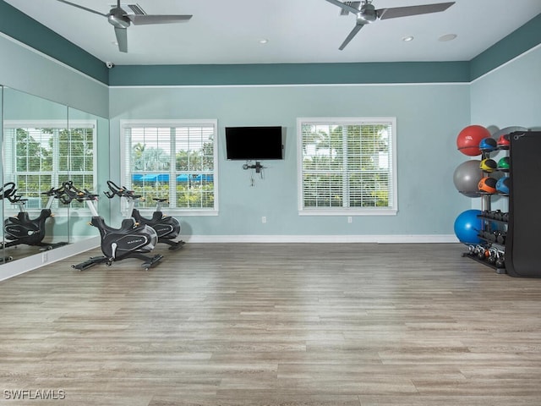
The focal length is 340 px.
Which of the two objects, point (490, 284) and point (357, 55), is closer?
point (490, 284)

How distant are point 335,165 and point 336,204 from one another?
30.0 inches

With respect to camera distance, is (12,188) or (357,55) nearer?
(12,188)

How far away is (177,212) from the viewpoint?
6.76m

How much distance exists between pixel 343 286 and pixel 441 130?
434cm

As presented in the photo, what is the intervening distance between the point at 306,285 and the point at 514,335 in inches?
77.3

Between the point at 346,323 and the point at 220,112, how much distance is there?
5.02 metres

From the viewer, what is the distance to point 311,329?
271 cm

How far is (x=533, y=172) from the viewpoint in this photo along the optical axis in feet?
13.4

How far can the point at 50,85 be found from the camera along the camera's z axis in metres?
5.13

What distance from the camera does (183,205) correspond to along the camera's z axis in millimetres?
6797

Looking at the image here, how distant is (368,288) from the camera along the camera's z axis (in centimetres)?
377

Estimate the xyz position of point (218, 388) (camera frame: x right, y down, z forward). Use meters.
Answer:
(-0.29, 1.03, 1.91)

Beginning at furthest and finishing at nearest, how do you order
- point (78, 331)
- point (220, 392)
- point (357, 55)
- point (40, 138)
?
point (357, 55), point (40, 138), point (78, 331), point (220, 392)

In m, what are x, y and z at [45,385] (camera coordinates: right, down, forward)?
(-1.29, 1.04, 1.96)

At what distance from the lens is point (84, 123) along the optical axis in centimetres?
600

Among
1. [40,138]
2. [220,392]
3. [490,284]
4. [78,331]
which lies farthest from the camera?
[40,138]

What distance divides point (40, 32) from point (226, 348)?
5262mm

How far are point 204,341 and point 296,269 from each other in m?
2.32

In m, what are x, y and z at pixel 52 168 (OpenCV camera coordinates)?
(-3.24, -0.51, 5.11)

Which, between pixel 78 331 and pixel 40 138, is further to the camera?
pixel 40 138

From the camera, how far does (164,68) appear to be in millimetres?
6695

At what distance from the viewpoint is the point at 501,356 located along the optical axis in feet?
7.37
